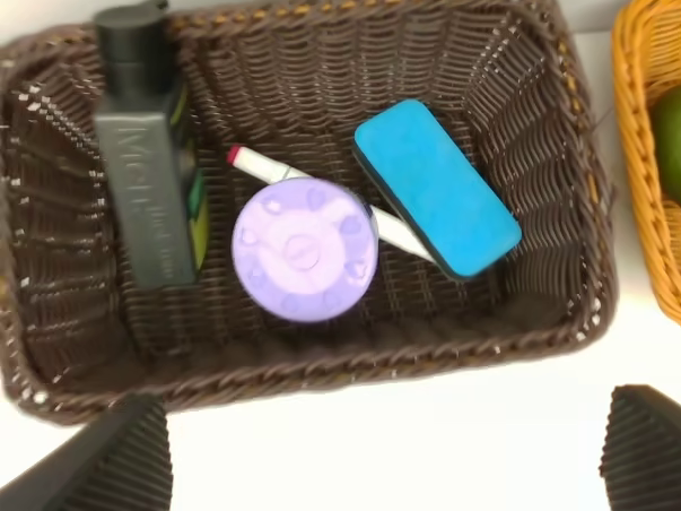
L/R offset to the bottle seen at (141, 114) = 10.6 cm left
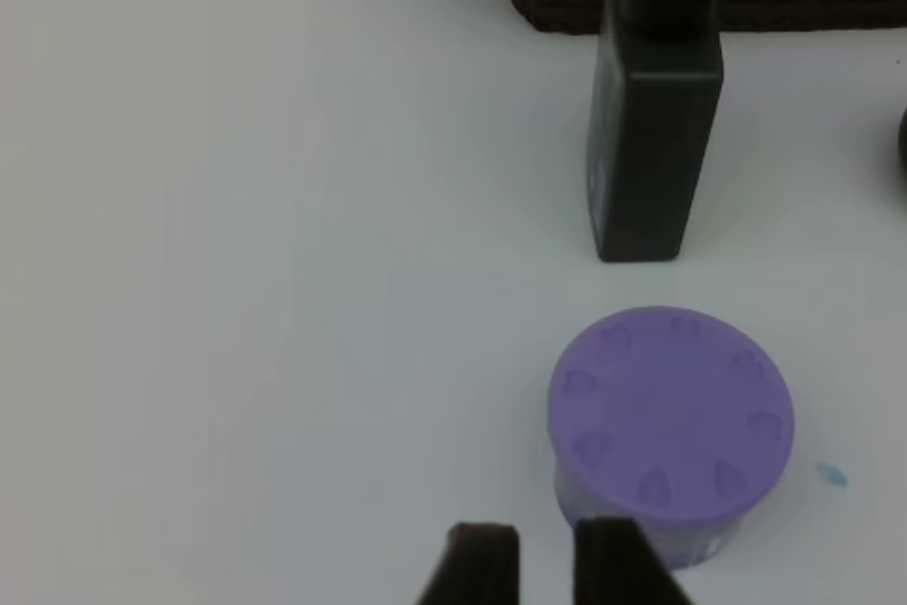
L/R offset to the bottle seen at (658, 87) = 4.7 cm right
